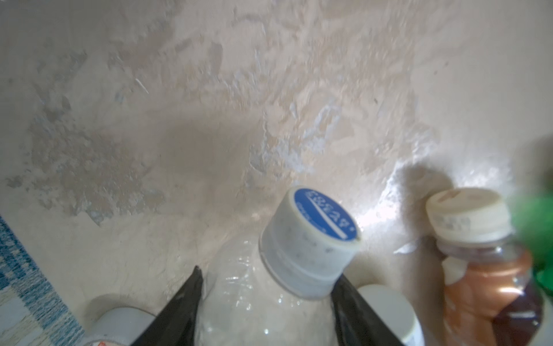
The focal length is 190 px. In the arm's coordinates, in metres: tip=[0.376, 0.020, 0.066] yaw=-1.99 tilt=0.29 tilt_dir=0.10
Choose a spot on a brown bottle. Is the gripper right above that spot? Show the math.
Brown bottle: pixel (496, 306)
Going straight down, the gripper lands at: (274, 224)
Error right in the image ≈ 0.116 m
Error up in the image ≈ -0.015 m
Image right, in the arm's axes = (cos(yaw), sin(yaw)) = (cos(-1.99), sin(-1.99)) = (-0.407, -0.913)
Image up, in the arm's axes = (-sin(yaw), cos(yaw)) = (0.913, -0.407)
Move = error right · image right + error up · image up = 0.116 · (-0.407, -0.913) + (-0.015) · (0.913, -0.407) = (-0.061, -0.100) m
New position = tip + move = (0.376, 0.020) + (-0.061, -0.100) = (0.315, -0.080) m
Distance to move = √((-0.061)² + (-0.100)²) = 0.117 m
Lined up (within 0.02 m)? 0.117 ≥ 0.02, so no
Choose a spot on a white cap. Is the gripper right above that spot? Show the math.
White cap: pixel (469, 216)
Going straight down, the gripper lands at: (274, 224)
Error right in the image ≈ 0.102 m
Error up in the image ≈ 0.026 m
Image right, in the arm's axes = (cos(yaw), sin(yaw)) = (cos(-1.99), sin(-1.99)) = (-0.407, -0.913)
Image up, in the arm's axes = (-sin(yaw), cos(yaw)) = (0.913, -0.407)
Move = error right · image right + error up · image up = 0.102 · (-0.407, -0.913) + 0.026 · (0.913, -0.407) = (-0.018, -0.104) m
New position = tip + move = (0.376, 0.020) + (-0.018, -0.104) = (0.358, -0.084) m
Distance to move = √((-0.018)² + (-0.104)²) = 0.106 m
Lined up (within 0.02 m)? 0.106 ≥ 0.02, so no
